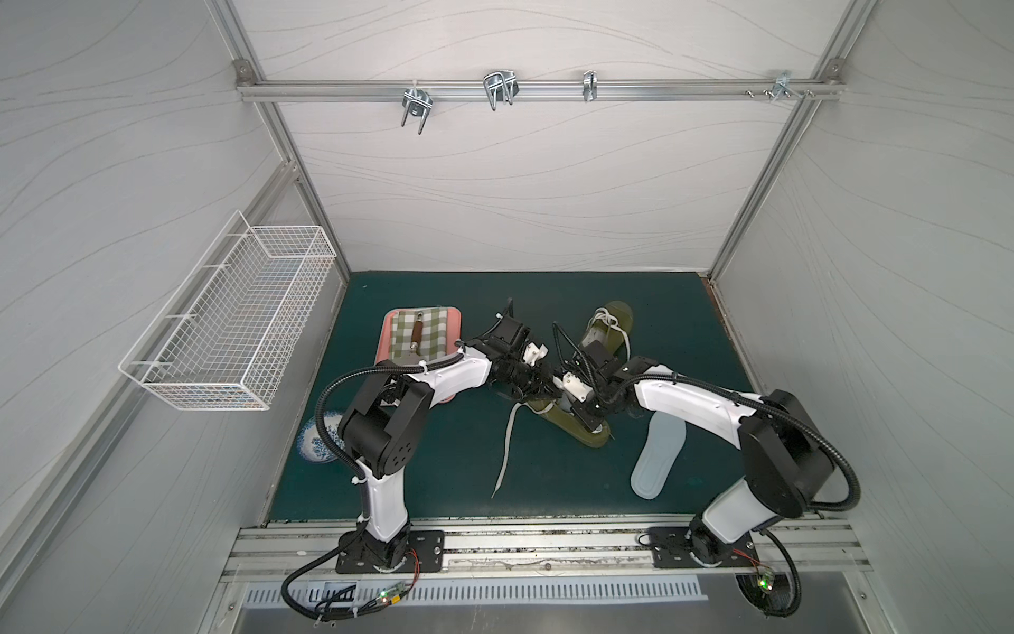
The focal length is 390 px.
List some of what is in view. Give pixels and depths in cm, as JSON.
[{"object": "white vent strip", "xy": [576, 591], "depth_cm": 71.3}, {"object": "aluminium base rail", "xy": [839, 547], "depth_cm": 77.3}]
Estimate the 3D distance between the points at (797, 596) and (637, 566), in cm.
28.2
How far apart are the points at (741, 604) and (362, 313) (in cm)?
110.9
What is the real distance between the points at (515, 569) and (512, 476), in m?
0.171
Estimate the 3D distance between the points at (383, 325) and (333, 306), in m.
0.215
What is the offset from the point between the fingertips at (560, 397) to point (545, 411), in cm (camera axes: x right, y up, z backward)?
-3.3, -3.2, -0.5
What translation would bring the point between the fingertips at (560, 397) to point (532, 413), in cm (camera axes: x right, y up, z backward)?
-6.4, -4.4, -2.8
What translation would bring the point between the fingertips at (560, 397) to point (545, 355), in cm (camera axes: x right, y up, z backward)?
-3.2, 9.3, -1.6
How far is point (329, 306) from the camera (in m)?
1.176
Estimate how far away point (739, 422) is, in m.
0.482
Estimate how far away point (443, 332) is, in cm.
107.5
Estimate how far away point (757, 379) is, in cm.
106.1
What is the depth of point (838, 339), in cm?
80.4
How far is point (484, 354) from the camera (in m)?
0.689
